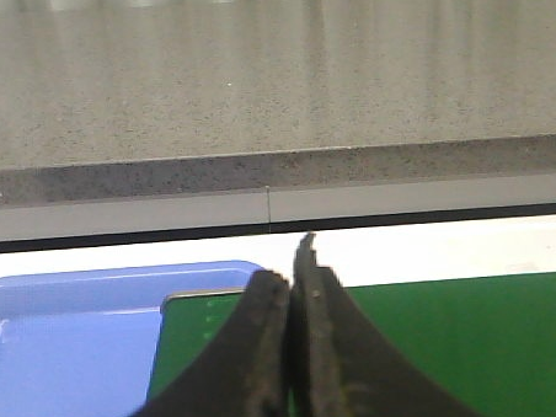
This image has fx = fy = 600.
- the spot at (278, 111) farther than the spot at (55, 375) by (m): 0.173
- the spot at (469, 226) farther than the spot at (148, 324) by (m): 0.091
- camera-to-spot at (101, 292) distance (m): 0.528
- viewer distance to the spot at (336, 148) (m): 0.570
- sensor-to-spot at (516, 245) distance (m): 0.581
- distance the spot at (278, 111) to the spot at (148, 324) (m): 0.266
